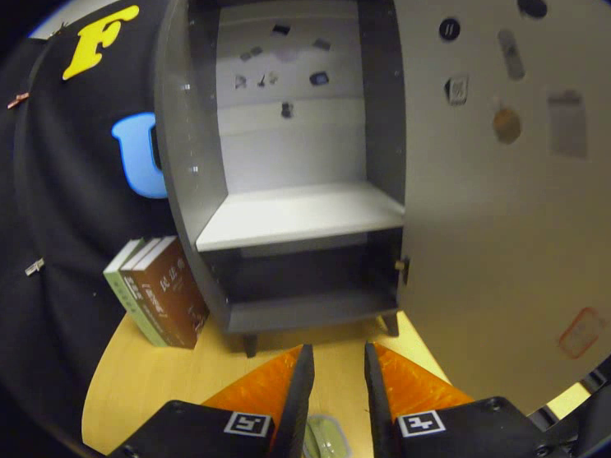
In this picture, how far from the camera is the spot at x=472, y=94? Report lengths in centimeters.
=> Approximately 20.5 centimeters
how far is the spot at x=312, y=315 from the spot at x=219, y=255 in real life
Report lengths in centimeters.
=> Approximately 24.9 centimeters
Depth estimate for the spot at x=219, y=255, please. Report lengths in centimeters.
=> Approximately 56.8 centimeters
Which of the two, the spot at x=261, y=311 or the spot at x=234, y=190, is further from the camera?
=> The spot at x=234, y=190
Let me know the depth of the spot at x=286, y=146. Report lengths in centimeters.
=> Approximately 63.1 centimeters
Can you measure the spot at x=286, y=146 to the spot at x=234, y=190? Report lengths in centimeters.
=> Approximately 18.2 centimeters
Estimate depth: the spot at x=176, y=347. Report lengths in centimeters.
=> Approximately 56.9 centimeters
